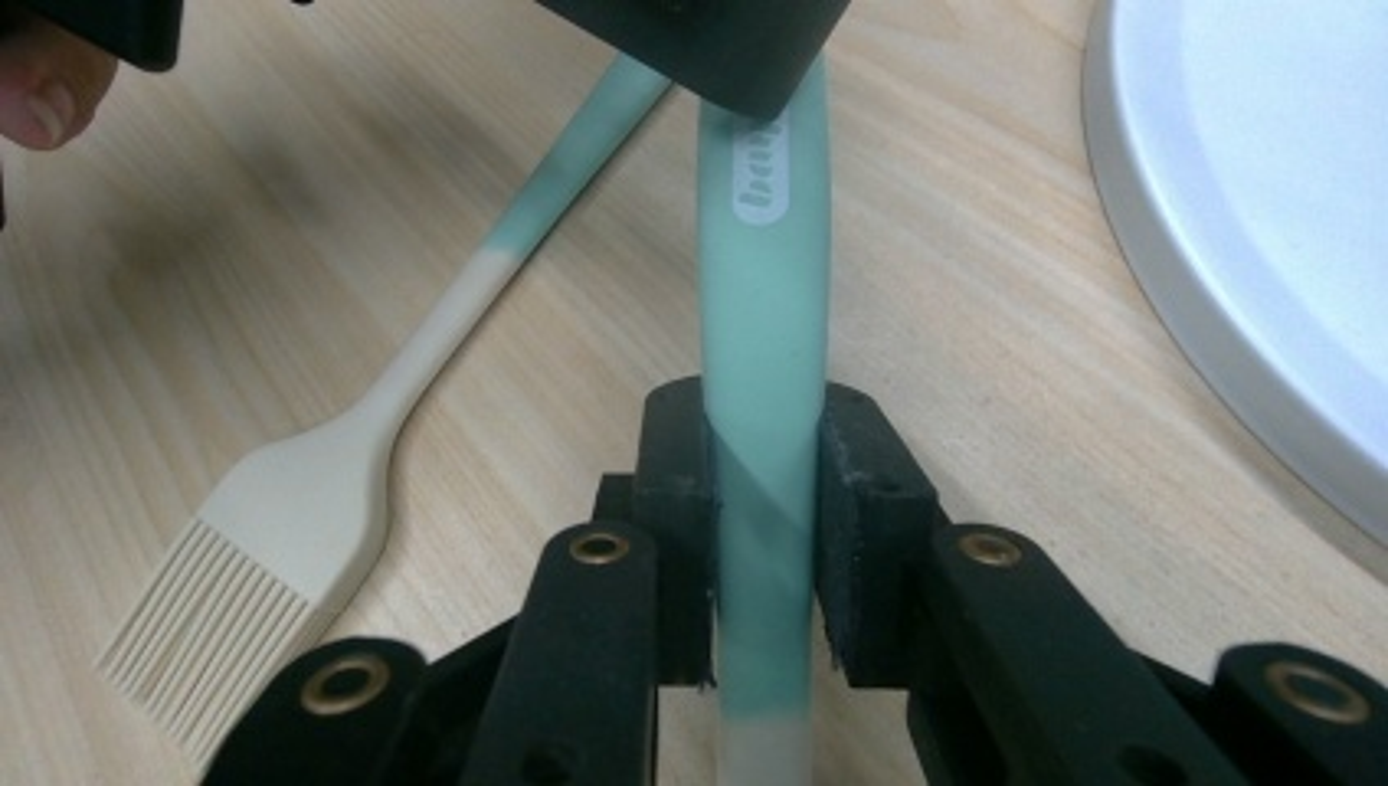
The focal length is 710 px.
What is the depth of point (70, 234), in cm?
16.1
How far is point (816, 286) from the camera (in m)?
0.080
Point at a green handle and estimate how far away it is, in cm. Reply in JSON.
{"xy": [761, 309], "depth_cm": 8.0}
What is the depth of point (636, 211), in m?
0.144
